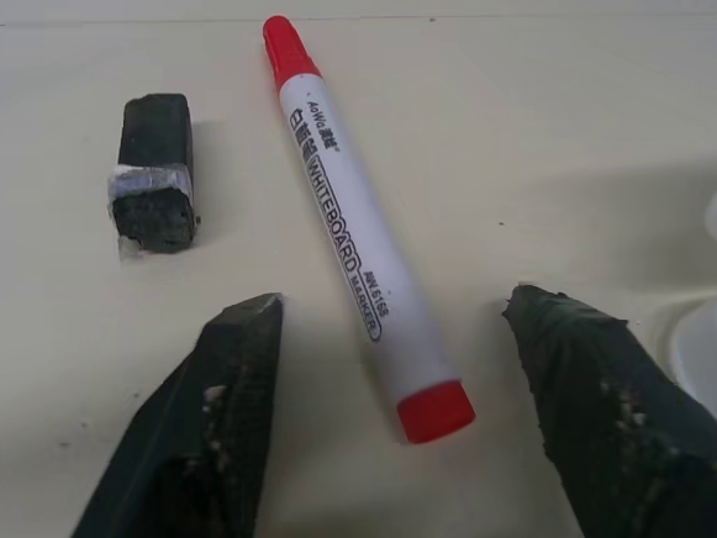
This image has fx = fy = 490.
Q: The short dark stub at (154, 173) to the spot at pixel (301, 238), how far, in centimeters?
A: 3.7 cm
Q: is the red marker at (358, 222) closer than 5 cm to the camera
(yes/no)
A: No
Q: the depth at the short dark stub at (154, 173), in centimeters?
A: 10.6 cm
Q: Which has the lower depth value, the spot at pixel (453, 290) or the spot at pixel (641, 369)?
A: The spot at pixel (641, 369)
